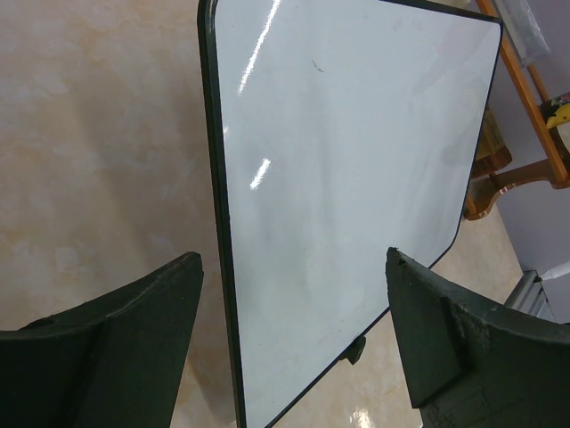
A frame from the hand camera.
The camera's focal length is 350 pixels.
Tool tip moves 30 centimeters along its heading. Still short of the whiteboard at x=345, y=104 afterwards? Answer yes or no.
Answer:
no
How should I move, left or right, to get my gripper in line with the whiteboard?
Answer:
Relative to my fingers, the whiteboard is on my right.
